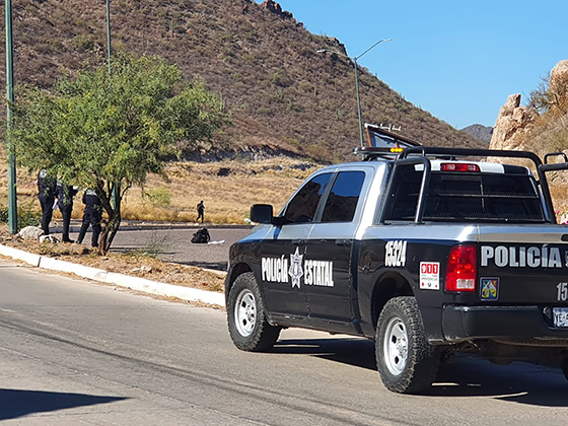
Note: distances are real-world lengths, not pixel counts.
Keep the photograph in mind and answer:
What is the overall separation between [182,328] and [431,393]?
4.54 m

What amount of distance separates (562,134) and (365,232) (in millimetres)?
28651

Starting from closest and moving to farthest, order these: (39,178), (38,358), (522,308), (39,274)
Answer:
1. (522,308)
2. (38,358)
3. (39,274)
4. (39,178)

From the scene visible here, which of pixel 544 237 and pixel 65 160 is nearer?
pixel 544 237

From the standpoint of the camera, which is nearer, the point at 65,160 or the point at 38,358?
the point at 38,358

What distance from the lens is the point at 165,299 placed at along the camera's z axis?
622 inches

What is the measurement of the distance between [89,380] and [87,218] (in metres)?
15.5

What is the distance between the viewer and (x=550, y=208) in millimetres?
9756

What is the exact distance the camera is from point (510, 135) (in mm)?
44517

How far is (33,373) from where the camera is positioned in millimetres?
8908

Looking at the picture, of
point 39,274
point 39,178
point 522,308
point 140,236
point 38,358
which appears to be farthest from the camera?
point 140,236

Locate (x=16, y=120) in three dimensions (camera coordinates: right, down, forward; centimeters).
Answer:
(-547, -190, 2124)

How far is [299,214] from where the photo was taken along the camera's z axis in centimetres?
1045

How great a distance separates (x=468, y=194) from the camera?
9437 millimetres

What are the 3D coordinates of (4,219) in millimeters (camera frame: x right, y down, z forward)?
(-8546, 202, 31756)

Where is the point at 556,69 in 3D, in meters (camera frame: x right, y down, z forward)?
(11.77, -6.21, 45.51)

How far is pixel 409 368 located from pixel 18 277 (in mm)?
11419

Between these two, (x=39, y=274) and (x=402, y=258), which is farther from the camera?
(x=39, y=274)

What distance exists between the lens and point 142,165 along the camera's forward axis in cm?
1969

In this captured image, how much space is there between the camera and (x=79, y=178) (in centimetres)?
1961

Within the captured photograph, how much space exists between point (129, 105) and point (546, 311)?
514 inches

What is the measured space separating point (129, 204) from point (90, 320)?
42521 millimetres

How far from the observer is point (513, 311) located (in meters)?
7.93
